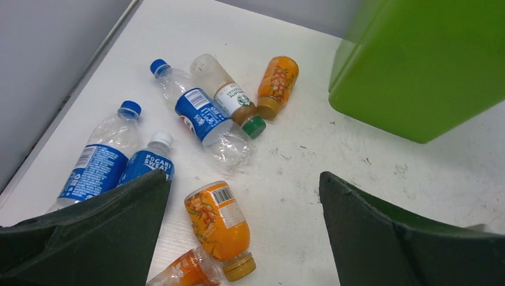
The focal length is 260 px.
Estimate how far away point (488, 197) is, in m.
0.488
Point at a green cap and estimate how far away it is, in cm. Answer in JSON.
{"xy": [255, 125], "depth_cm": 41.4}
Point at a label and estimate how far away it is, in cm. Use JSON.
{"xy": [100, 165], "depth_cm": 32.1}
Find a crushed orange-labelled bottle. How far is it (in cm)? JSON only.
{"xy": [192, 271], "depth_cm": 26.0}
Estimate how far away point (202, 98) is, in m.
0.402
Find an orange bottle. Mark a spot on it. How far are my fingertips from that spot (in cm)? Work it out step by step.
Where the fingertips would meet: at (242, 175), depth ≈ 14.9 cm
Orange bottle: at (220, 226), depth ≈ 30.7 cm
Forward = object depth − fingertip depth = 30.7 − 14.9 = 15.8 cm
Right of the fingertips ≈ -3.2 cm
Down from the fingertips ≈ 7.8 cm
Total distance = √(forward² + right² + down²) = √(15.8² + (-3.2)² + 7.8²) = 17.9 cm
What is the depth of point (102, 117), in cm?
41.4
